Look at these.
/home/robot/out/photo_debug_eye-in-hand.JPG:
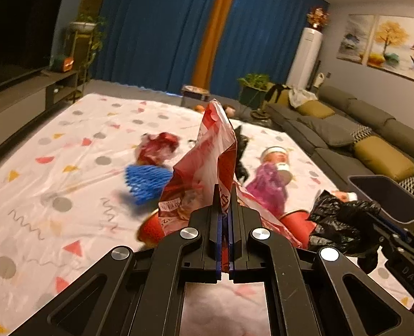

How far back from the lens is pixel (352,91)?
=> 228 centimeters.
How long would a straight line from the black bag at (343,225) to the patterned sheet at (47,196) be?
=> 39 centimeters.
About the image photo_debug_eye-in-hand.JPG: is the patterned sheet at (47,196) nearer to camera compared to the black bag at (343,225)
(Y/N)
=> N.
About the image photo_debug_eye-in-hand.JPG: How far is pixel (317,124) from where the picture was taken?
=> 199 centimeters.
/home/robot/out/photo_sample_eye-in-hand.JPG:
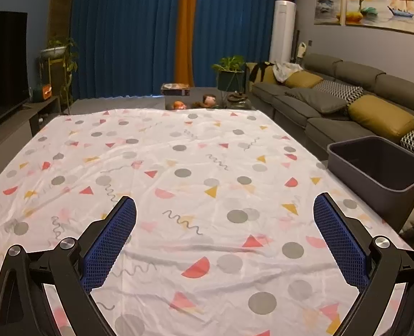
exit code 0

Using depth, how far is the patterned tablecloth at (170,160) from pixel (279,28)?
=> 327 centimeters.
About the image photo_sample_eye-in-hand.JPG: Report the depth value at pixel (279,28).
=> 271 centimeters.
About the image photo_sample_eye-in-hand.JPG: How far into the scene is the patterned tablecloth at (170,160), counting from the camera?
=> 46 centimeters.
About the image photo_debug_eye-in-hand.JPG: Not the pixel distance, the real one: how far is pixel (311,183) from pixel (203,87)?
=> 295 centimeters.
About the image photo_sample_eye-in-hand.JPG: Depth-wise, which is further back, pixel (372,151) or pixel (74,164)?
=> Pixel (372,151).
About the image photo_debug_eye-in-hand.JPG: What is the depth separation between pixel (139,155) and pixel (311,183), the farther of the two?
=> 16 centimeters.
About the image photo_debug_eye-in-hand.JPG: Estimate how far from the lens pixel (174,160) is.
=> 46 centimeters.
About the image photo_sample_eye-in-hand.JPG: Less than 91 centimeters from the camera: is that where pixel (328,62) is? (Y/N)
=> N.
